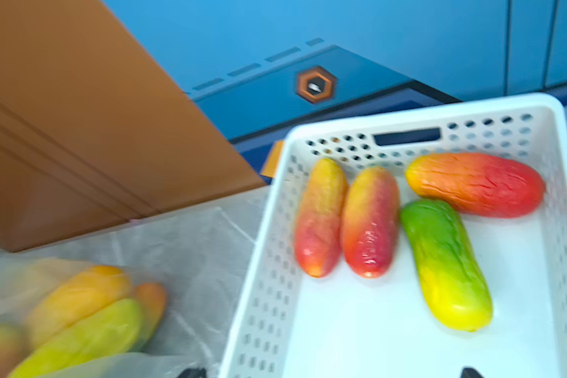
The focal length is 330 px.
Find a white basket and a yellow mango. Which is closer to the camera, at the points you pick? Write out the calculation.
White basket: at (341, 369), depth ≈ 30.9 cm
Yellow mango: at (96, 286), depth ≈ 35.8 cm
Depths: 30.9 < 35.8
Closer to the camera: white basket
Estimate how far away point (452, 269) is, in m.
0.266
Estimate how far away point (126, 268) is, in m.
0.493
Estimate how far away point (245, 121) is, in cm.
40.6
